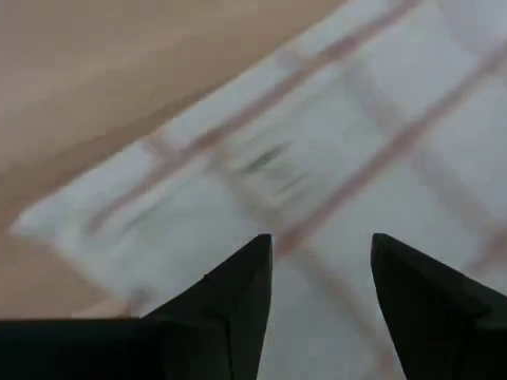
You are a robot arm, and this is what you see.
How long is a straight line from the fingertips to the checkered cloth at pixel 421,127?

8.3 centimetres.

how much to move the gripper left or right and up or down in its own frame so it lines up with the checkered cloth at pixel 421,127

4.8 centimetres to the right; 3.1 centimetres up.

